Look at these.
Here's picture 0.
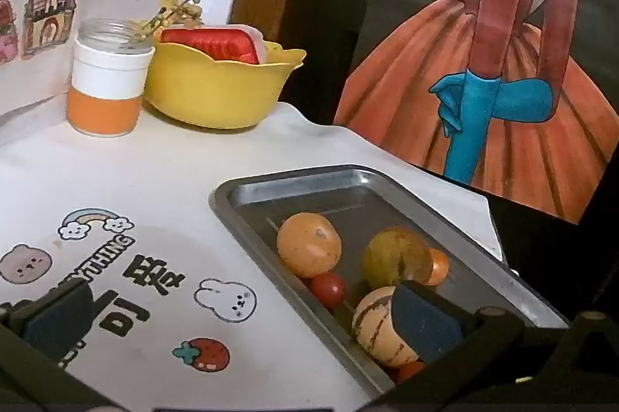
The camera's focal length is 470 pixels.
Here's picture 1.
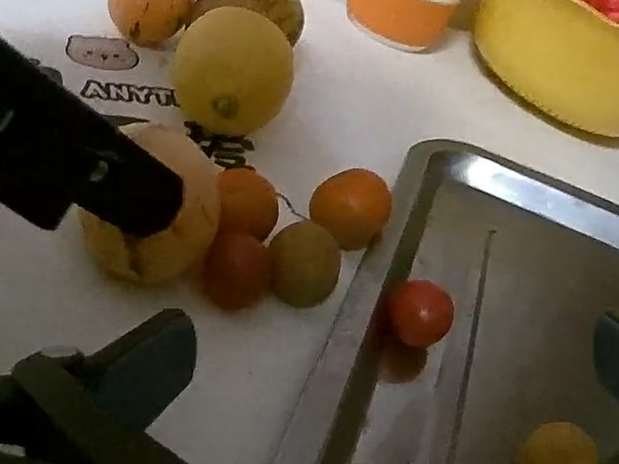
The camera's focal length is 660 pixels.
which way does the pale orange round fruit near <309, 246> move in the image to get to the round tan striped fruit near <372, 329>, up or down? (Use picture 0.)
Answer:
down
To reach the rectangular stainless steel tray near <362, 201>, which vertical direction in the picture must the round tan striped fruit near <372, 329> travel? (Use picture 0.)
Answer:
up
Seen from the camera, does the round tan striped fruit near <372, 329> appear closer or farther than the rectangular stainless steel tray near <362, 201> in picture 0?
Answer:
closer
